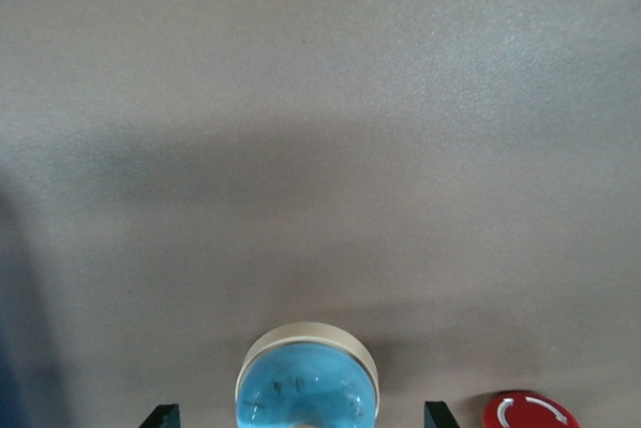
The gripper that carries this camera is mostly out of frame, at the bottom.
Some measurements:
What's the spacing between the jaw tips and the red-capped dark switch at (527, 426)? Tell me briefly. -> Something like 9.5 cm.
